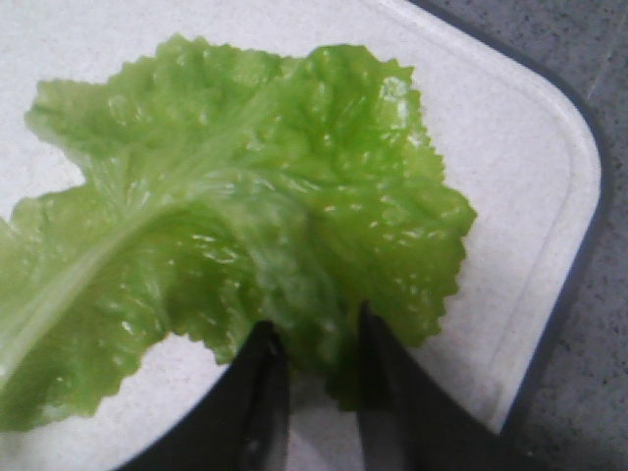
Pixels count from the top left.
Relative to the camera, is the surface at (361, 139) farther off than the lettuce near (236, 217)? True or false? True
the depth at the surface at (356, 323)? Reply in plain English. In this image, the depth of the surface at (356, 323) is roughly 11.5 cm.
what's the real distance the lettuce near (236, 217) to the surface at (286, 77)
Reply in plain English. The segment joining the lettuce near (236, 217) and the surface at (286, 77) has a length of 5.2 cm.
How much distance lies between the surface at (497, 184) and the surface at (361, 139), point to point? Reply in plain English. The surface at (497, 184) and the surface at (361, 139) sit about 5.1 cm from each other.
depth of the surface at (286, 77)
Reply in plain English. Relative to the camera, the surface at (286, 77) sits at a depth of 14.5 cm.
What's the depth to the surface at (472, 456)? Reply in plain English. The surface at (472, 456) has a depth from the camera of 6.2 cm.
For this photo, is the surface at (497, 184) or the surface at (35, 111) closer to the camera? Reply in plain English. Between the surface at (497, 184) and the surface at (35, 111), the one that comes first in depth is the surface at (35, 111).
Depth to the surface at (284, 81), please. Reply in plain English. The range from the camera to the surface at (284, 81) is 14.3 cm.
